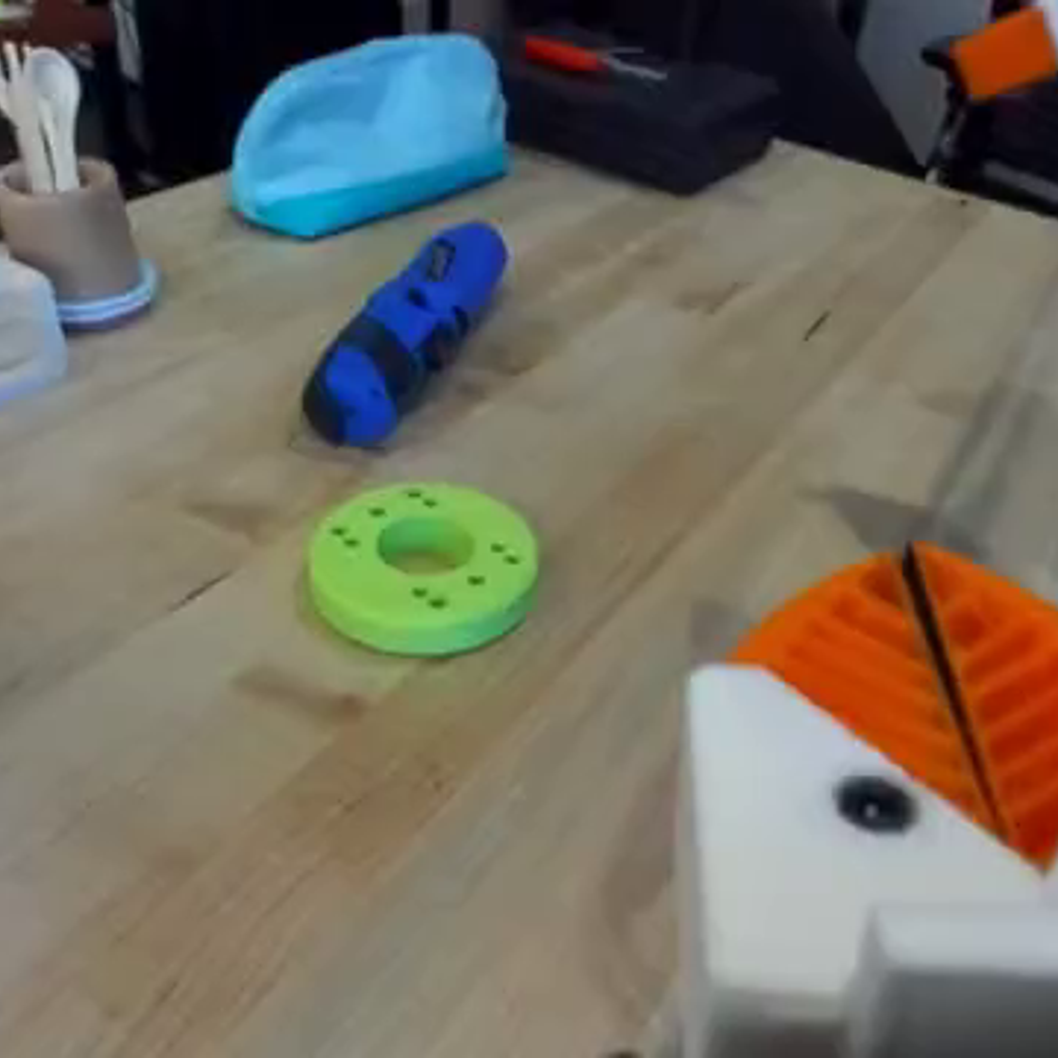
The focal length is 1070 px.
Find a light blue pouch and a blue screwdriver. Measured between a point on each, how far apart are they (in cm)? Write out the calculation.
Light blue pouch: at (377, 133), depth ~ 69.5 cm
Blue screwdriver: at (409, 324), depth ~ 52.5 cm
Offset across the image ~ 16.8 cm
Depth offset = 69.5 - 52.5 = 17.0 cm
Total distance = sqrt(offset across the image**2 + depth offset**2) = sqrt(16.8**2 + 17.0**2) = 23.9 cm
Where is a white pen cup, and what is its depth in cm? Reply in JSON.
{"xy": [74, 218], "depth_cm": 52.5}
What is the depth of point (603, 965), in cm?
30.7
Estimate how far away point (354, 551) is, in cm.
41.0
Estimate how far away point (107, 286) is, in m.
0.548
